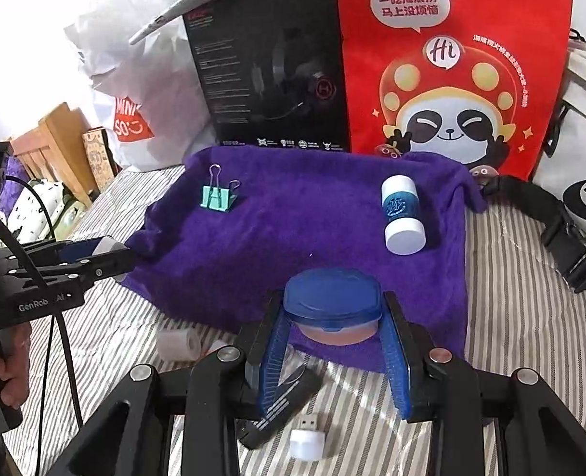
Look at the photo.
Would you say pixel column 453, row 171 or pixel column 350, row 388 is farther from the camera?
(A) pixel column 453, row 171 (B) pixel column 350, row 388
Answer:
A
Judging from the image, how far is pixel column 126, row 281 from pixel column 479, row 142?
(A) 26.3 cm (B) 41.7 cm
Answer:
B
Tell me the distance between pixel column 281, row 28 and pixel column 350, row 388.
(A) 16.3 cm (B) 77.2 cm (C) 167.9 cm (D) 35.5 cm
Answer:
D
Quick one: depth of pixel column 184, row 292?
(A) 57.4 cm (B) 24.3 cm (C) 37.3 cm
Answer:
B
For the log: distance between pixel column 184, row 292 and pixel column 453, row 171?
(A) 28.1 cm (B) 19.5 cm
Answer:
A
